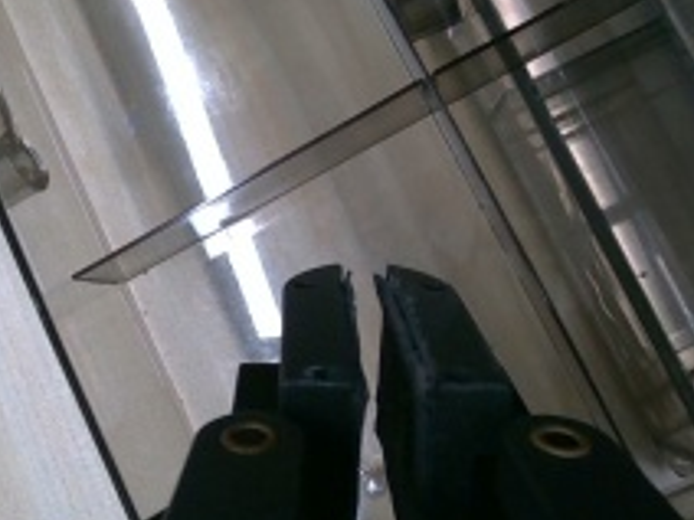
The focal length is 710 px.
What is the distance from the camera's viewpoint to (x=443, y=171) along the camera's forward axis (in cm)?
15.6

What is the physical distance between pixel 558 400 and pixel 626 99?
0.214 ft

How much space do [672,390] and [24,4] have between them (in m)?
0.169

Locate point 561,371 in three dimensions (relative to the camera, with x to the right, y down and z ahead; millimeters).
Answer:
(44, 23, 151)

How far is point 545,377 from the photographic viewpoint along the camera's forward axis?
15.1 cm

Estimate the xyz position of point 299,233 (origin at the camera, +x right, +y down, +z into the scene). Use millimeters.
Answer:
(-11, -6, 156)

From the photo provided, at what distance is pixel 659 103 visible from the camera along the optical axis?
155mm

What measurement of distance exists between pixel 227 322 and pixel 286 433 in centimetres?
8.9

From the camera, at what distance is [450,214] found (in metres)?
0.155

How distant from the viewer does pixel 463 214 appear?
15.5cm

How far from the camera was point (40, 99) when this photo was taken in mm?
163

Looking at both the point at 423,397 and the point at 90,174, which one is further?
the point at 90,174

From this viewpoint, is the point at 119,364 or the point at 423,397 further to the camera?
the point at 119,364

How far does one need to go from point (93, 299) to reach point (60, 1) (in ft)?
0.240

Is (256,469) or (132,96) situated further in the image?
(132,96)

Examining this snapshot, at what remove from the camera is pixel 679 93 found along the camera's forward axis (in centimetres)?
15.5

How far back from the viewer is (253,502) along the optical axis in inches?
2.34

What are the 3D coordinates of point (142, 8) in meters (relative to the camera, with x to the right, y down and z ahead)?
(-0.048, -0.059, 0.164)

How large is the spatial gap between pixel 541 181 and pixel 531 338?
3.3 centimetres

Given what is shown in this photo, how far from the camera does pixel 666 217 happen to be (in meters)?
0.153

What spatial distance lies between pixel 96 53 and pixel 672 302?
0.138 m
